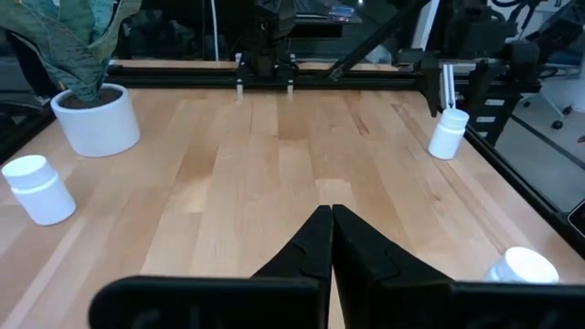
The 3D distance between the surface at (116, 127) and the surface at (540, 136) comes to 288.7 cm.
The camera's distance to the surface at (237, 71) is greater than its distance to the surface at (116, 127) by 22.6 cm.
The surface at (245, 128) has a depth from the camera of 50.8 cm.
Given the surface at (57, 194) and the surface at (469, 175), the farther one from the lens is the surface at (469, 175).
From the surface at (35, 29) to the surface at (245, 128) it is 28.6 cm.
